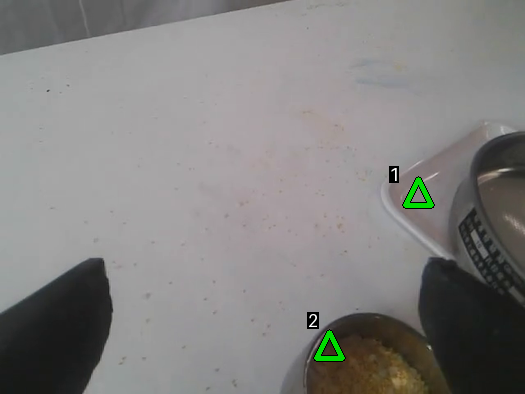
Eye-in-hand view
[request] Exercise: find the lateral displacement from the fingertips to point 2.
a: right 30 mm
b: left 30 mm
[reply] a: right 30 mm
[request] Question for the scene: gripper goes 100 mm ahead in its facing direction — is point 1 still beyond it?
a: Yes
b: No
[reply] a: Yes
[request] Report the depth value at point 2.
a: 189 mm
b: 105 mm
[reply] a: 189 mm
